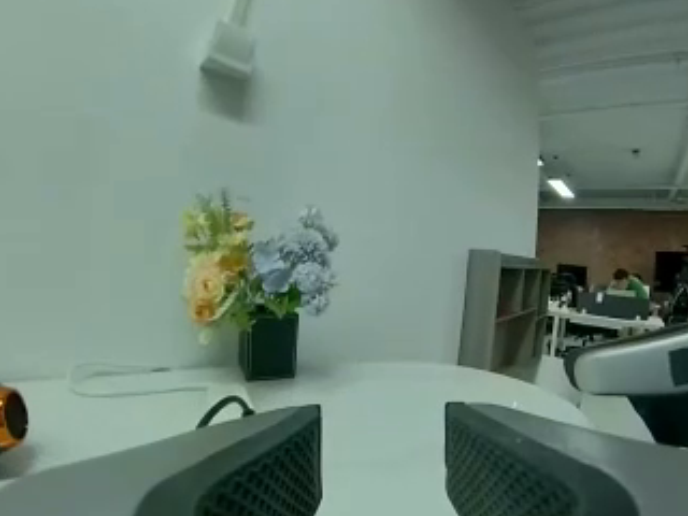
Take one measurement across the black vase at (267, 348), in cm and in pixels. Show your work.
True span ≈ 9.8 cm
Opposite edges: (239, 348), (295, 348)
Apparent span = 295 - 239 = 56 px
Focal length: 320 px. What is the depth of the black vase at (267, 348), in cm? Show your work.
Depth = focal length · true span / apparent span = 320 · 9.8 / 56 = 56.0 cm
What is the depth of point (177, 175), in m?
0.51
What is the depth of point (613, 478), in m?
0.06
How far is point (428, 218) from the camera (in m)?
1.09
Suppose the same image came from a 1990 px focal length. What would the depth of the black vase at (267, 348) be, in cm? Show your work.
Depth = focal length · true span / apparent span = 1990 · 9.8 / 56 = 348.2 cm
